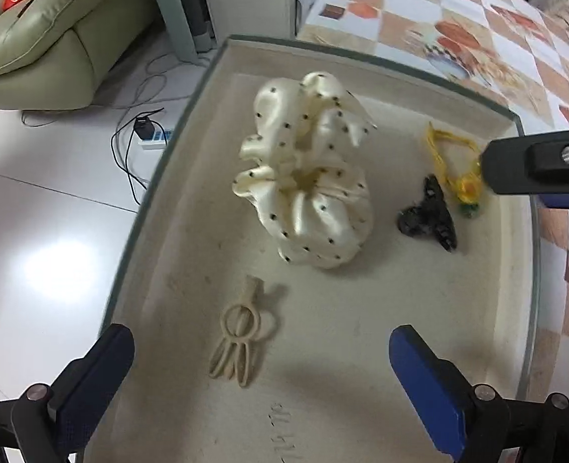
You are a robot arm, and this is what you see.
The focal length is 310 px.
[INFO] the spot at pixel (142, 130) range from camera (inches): 30.8
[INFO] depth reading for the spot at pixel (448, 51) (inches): 8.7
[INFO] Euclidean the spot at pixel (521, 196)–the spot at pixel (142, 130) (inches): 34.7
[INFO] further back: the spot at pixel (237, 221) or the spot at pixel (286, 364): spot at pixel (237, 221)
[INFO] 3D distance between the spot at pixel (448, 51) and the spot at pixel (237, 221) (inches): 9.9
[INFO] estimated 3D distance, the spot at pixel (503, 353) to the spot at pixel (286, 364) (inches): 5.0
